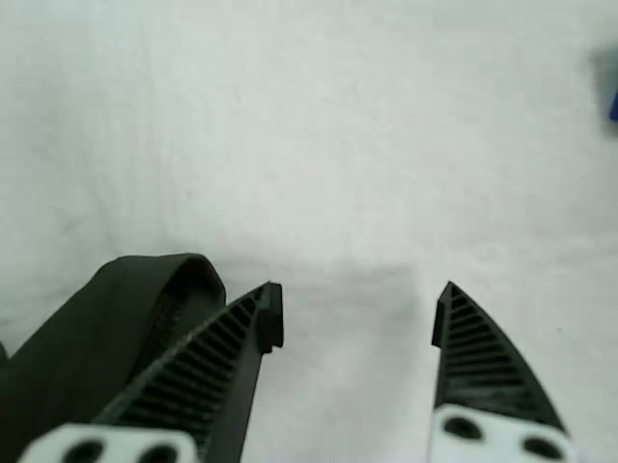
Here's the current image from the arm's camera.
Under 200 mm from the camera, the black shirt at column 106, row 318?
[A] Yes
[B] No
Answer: A
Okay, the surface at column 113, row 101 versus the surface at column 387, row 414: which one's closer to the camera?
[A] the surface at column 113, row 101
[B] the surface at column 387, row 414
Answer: B
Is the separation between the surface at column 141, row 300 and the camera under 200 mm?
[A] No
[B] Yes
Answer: B
